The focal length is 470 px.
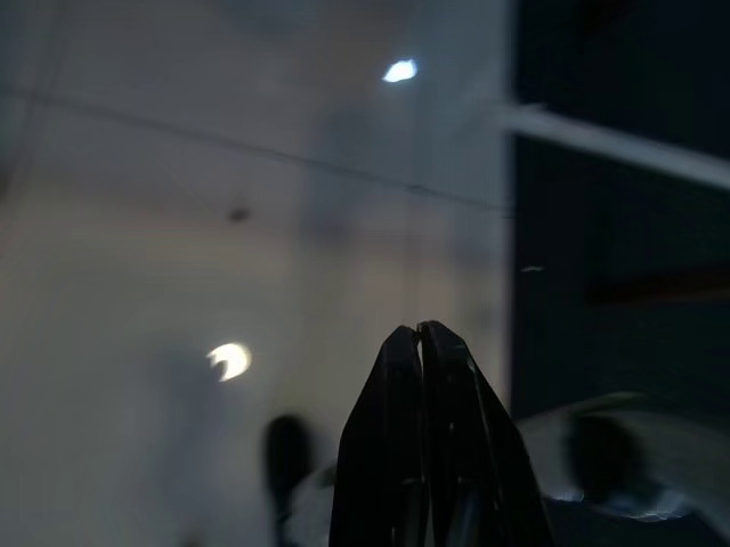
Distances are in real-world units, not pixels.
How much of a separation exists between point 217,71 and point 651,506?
856mm

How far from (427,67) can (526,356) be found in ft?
1.805

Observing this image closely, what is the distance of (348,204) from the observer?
2.561 feet

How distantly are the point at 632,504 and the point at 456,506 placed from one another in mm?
351

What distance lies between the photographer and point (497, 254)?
812mm

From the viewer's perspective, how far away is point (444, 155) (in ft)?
2.707

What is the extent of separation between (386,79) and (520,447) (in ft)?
2.788

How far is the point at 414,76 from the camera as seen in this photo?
33.31 inches

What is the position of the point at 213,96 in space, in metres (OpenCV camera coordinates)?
(-0.284, -0.302, 0.801)

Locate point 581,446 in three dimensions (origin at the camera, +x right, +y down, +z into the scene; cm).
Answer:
(16.7, 14.5, 37.3)

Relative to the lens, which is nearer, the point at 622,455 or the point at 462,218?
the point at 622,455

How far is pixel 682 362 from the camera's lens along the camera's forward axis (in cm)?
87.2

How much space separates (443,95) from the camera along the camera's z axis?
0.848 m

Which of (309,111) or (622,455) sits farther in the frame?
(309,111)

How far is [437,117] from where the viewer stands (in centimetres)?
83.7

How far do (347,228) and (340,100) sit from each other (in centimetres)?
23.6

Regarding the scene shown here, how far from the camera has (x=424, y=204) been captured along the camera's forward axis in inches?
31.52

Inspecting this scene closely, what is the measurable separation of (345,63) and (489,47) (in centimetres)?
29.3

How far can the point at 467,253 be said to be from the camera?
0.795m

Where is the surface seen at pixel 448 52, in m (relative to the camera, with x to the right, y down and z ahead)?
(0.138, -0.408, 0.870)
